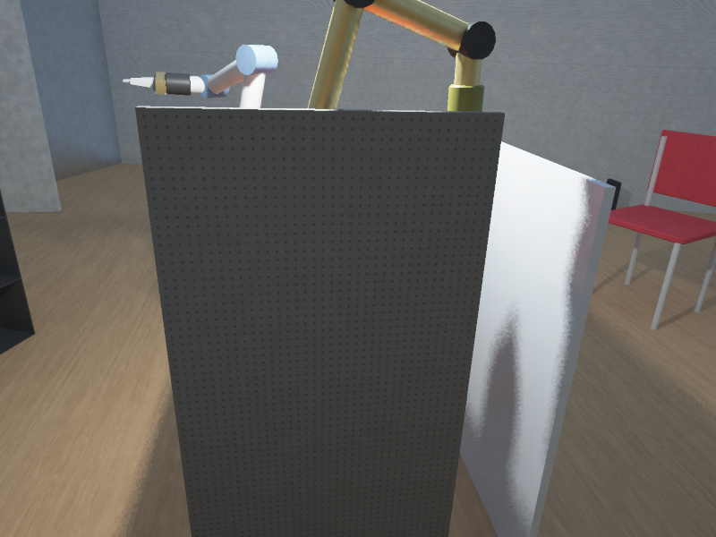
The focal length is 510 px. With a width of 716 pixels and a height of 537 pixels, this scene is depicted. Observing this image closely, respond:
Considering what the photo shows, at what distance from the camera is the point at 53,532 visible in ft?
4.33

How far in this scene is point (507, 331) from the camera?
1249mm

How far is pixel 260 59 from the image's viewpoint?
1.25m

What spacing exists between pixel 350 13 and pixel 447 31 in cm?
16.6

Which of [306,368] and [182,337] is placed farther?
[306,368]

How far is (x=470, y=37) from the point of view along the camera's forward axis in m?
0.83

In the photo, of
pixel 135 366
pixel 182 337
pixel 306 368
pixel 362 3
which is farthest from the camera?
pixel 135 366

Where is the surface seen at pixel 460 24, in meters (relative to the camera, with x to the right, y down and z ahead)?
(0.166, -0.395, 0.832)

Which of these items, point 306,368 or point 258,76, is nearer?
point 306,368

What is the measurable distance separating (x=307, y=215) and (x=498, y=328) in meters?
0.71

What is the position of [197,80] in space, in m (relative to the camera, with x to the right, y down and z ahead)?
(-0.511, -0.597, 1.633)

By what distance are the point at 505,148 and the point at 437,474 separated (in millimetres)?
761

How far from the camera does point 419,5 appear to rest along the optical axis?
0.80 meters

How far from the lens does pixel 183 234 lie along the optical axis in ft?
2.58

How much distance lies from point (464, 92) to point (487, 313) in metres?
0.68

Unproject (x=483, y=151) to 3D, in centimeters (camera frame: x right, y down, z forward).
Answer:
(19.7, -18.3, 80.5)

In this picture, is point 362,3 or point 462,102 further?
point 462,102

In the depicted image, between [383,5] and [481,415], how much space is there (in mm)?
1084

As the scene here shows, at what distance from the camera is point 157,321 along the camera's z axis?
2.35 m

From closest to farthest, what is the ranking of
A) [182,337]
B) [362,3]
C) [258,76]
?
[362,3] < [182,337] < [258,76]

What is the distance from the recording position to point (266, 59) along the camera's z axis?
1.27 meters

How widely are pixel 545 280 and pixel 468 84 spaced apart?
43.6 centimetres

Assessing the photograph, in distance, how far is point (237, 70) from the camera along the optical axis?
1.36 meters
